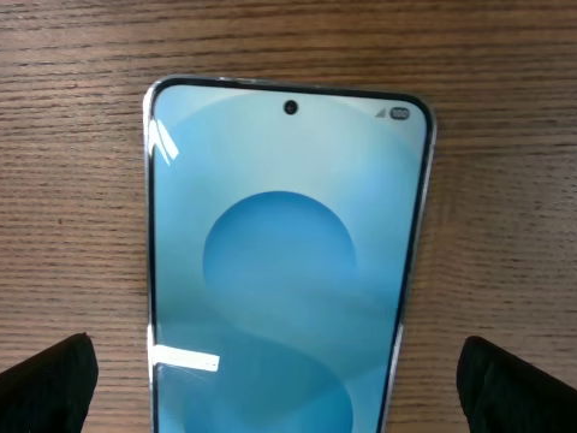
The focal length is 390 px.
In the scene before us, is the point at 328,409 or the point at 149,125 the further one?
the point at 328,409

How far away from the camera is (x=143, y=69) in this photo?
9.9 centimetres

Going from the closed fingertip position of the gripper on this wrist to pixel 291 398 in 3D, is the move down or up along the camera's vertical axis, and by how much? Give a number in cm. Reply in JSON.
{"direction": "down", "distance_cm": 2.1}

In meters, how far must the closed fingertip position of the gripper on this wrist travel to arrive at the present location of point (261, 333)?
0.016

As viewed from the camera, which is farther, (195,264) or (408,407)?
(408,407)

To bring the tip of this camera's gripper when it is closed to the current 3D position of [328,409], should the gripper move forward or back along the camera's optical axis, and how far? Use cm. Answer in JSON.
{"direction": "forward", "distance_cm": 2.3}

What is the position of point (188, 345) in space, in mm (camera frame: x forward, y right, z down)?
(113, -29, 38)

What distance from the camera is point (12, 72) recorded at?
98mm

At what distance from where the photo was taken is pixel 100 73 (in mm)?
99

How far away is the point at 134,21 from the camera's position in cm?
9.6

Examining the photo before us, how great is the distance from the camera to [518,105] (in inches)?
4.06

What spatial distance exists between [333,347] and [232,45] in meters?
0.086

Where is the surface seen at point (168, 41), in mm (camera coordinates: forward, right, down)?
(97, -30, -44)

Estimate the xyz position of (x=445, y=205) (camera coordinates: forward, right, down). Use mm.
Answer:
(110, 44, -3)

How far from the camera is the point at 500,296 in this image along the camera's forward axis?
117mm

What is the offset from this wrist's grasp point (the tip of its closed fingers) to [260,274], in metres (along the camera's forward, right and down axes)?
(0.010, -0.005, -0.018)

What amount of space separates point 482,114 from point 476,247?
0.037 metres

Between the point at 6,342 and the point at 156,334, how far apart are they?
0.161 ft

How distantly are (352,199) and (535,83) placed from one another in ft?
0.187

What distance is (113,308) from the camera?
11.6 cm

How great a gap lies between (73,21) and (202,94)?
1.49 inches

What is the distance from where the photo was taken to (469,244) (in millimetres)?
113

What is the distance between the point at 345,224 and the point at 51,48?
87 mm

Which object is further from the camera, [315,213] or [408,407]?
[408,407]

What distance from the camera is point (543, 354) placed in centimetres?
12.3
